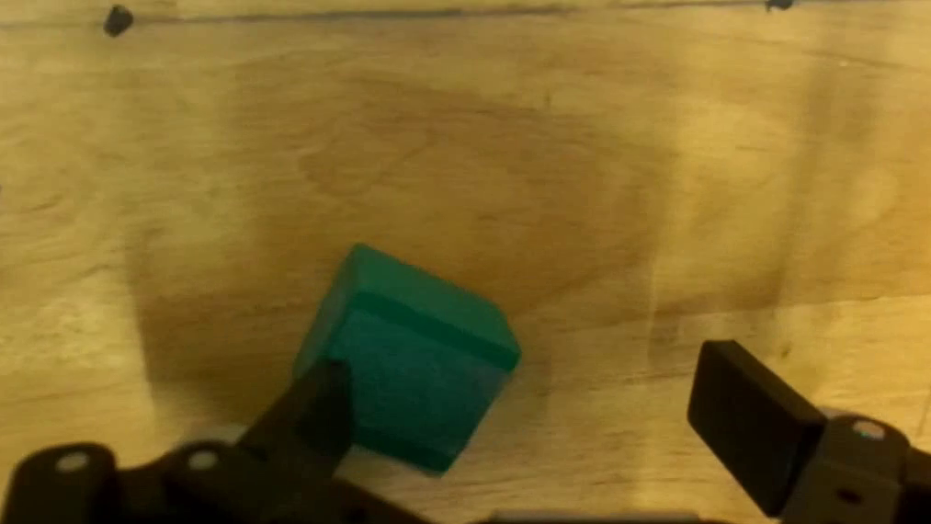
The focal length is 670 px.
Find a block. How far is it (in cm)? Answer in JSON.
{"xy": [420, 336], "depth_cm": 14.1}
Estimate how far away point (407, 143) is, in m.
0.152
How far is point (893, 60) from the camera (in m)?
0.159
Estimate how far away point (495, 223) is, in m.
0.161
